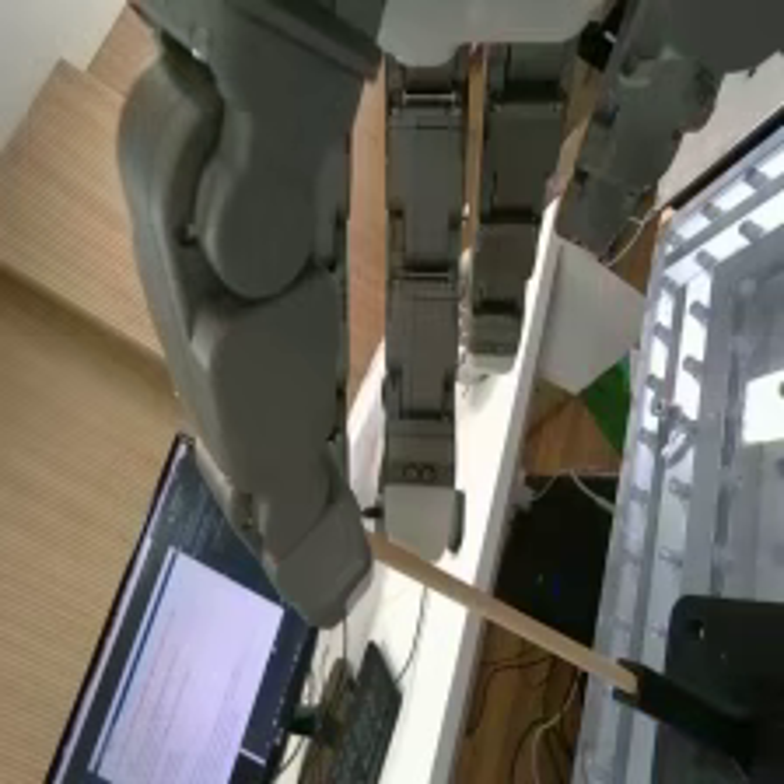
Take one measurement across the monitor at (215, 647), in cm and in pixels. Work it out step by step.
Physical size ≈ 32.5 cm
Opposite edges: (113, 608), (303, 681)
Apparent size = sqrt((303 - 113)^2 + (681 - 608)^2) = 204 px
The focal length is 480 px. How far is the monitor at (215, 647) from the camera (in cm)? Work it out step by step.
Depth = focal length * physical size / apparent size = 480 * 32.5 / 204 = 76.5 cm
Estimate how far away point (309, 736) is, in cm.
84.3
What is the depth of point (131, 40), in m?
2.795
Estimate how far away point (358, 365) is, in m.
2.589
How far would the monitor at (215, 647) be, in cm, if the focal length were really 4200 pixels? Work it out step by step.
Depth = focal length * physical size / apparent size = 4200 * 32.5 / 204 = 669.1 cm
